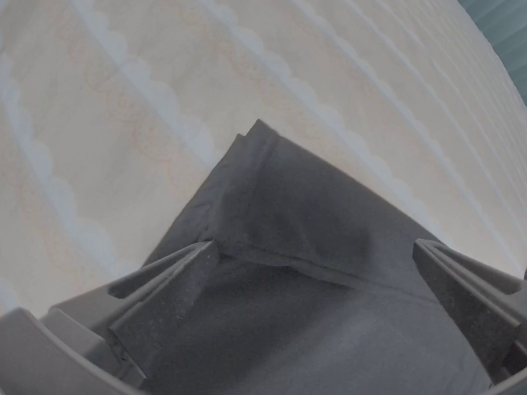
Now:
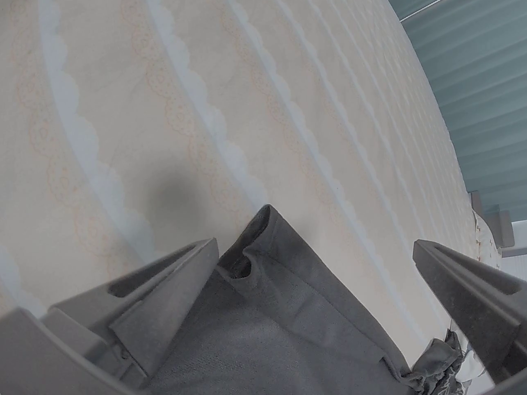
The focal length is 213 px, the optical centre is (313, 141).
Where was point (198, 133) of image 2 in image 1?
[212, 22]
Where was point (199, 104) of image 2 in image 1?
[209, 4]
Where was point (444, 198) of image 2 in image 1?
[500, 104]
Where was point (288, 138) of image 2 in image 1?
[300, 22]
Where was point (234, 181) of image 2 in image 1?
[252, 53]
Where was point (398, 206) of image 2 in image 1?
[445, 96]
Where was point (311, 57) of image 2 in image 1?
out of view
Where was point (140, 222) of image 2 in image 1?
[165, 89]
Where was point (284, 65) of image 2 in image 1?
out of view
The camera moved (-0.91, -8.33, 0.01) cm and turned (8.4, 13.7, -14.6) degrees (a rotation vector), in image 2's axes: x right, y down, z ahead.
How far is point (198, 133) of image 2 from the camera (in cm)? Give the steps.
Match in image 1: (212, 22)
Lens distortion: too large to triangulate
Estimated depth ≈ 12.9 cm
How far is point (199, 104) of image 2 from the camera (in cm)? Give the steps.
Match in image 1: (209, 4)
Lens distortion: too large to triangulate
Estimated depth ≈ 13.4 cm
